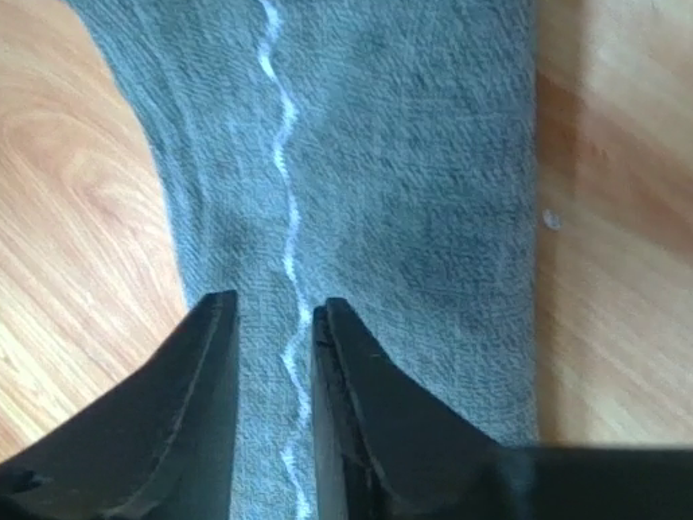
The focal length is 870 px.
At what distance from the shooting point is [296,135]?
17.2 centimetres

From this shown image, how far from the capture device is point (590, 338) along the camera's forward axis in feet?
0.550

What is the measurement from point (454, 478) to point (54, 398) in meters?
0.237

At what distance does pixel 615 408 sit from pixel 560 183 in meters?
0.045

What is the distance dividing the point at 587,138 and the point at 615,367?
4.4cm

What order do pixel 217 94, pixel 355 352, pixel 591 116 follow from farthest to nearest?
1. pixel 217 94
2. pixel 591 116
3. pixel 355 352

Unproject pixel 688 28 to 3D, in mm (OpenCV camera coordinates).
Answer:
(52, -36, 136)

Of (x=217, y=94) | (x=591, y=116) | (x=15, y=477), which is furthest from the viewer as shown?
(x=217, y=94)

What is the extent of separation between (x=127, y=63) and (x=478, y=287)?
9.0cm

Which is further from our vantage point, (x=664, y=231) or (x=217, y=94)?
(x=217, y=94)

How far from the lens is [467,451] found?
0.269 feet

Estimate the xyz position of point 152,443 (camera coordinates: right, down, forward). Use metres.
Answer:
(-0.019, 0.018, 0.083)

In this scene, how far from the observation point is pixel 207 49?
0.176 m

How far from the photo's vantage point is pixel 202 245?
19.5 cm

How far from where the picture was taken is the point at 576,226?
6.31 inches

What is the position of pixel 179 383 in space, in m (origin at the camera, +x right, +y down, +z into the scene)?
(-0.020, 0.014, 0.101)

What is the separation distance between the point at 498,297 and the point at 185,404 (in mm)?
82

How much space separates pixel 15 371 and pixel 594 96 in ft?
0.727

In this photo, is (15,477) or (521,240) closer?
(15,477)

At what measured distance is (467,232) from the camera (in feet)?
0.526

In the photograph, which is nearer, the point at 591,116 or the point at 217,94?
the point at 591,116

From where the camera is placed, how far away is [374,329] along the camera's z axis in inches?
6.93

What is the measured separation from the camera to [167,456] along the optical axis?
80 millimetres
